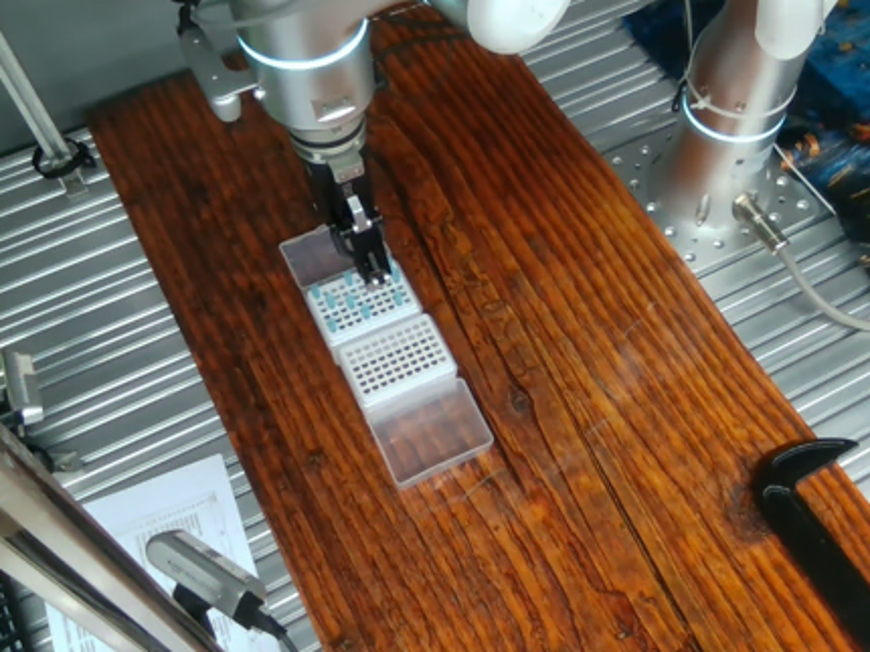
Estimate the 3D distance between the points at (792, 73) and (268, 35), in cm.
60.9
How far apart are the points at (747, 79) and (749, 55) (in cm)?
3.3
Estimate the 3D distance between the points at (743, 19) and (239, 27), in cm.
52.9
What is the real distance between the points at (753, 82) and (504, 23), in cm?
46.5
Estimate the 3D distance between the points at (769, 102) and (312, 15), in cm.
58.4
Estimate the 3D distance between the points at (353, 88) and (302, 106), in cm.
4.3
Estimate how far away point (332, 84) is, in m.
0.73
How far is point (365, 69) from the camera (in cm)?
75.8
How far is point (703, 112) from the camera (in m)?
1.10
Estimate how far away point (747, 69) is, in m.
1.02
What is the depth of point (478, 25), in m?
0.66
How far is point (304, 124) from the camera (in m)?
0.77
